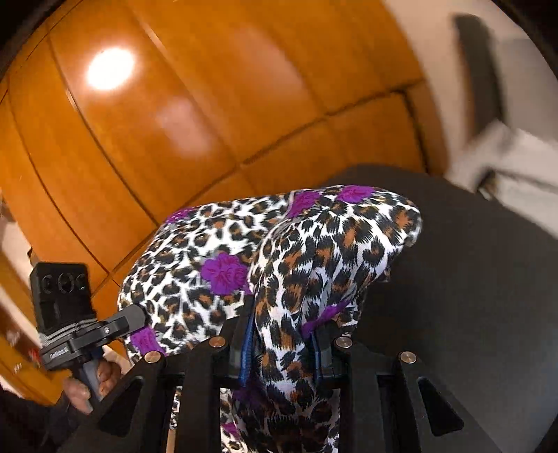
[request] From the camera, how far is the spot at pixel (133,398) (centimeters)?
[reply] 4.2 cm or so.
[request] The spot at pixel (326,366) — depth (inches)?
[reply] It's 2.5 in away.
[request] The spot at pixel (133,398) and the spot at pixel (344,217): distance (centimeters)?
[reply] They're about 10.6 cm apart.
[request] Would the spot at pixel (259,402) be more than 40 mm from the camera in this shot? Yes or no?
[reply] yes
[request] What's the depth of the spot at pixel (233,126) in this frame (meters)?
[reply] 0.660 m, roughly.
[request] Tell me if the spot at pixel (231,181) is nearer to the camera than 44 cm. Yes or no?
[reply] no
